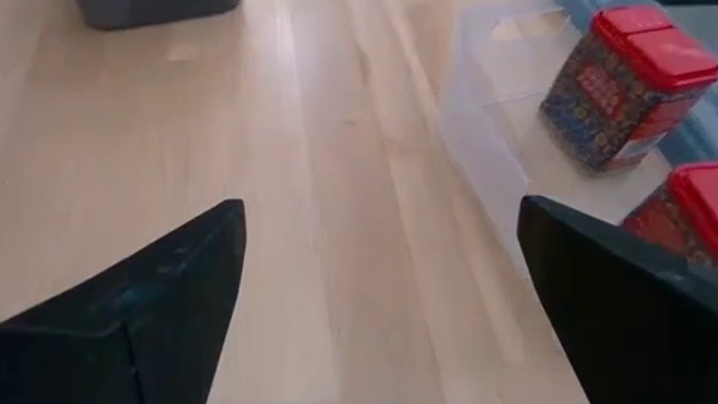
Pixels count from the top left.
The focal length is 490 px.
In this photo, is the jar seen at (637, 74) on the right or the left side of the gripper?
Right

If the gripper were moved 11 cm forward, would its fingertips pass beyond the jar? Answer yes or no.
No

